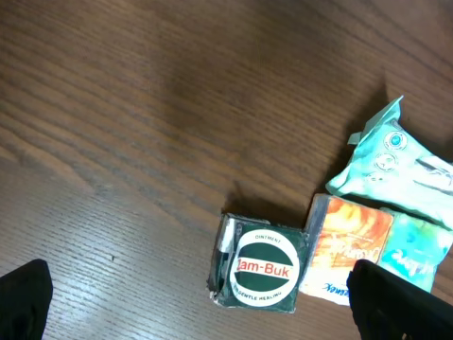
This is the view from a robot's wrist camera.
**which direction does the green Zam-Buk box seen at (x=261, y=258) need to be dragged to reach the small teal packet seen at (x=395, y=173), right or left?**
right

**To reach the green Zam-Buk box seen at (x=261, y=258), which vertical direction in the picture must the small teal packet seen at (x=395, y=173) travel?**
down

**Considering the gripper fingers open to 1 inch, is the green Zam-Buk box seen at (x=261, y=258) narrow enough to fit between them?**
no

